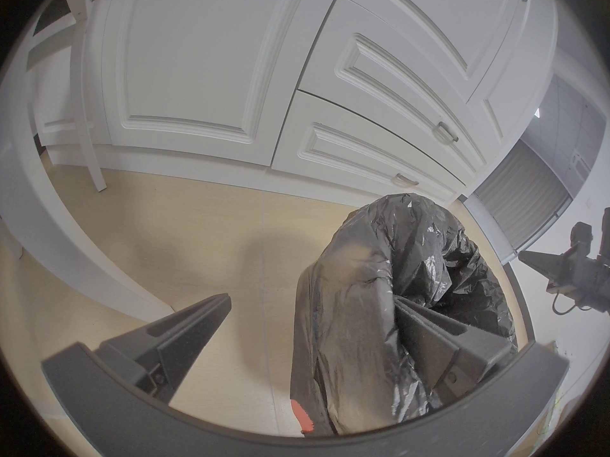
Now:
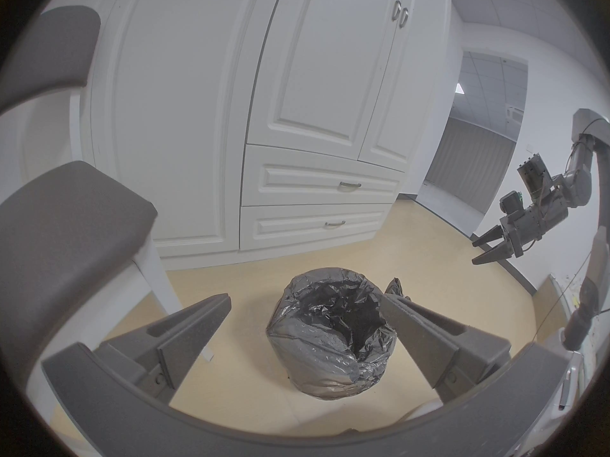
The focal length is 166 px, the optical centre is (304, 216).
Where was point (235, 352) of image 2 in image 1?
hidden
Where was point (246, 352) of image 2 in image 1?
[234, 332]
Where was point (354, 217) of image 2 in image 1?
[428, 183]
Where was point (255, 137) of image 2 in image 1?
out of view
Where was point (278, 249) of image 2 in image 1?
[324, 188]
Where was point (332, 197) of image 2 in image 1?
[422, 139]
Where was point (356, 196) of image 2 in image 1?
[443, 155]
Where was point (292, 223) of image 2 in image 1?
[360, 154]
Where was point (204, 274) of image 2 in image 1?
[208, 191]
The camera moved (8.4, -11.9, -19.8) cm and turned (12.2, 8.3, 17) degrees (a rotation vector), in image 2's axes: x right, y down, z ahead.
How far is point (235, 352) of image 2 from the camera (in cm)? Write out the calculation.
Same point in image 1: hidden, so can't triangulate
Depth ≈ 34.6 cm
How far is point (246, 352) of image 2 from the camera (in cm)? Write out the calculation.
Same point in image 1: (234, 332)
Lens distortion: too large to triangulate
Depth ≈ 35.4 cm
